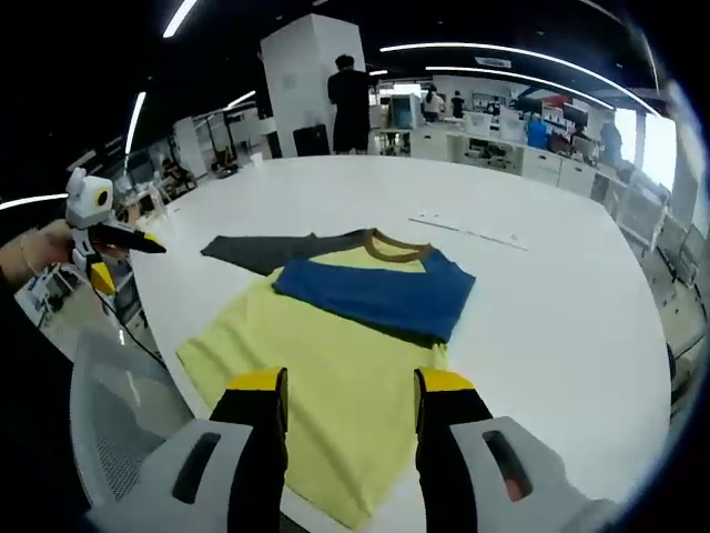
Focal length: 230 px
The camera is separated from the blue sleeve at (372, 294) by 35.8cm.
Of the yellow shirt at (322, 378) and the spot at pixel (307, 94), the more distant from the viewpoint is the spot at pixel (307, 94).
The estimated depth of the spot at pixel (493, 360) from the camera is 23.7cm.
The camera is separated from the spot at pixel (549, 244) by 39.2cm.
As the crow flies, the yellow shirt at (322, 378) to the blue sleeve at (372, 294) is 15.0cm.
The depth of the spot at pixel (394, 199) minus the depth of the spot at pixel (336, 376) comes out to 38.9cm.
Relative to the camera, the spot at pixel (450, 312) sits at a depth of 30.2cm.
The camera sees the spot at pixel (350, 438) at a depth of 19.3cm.
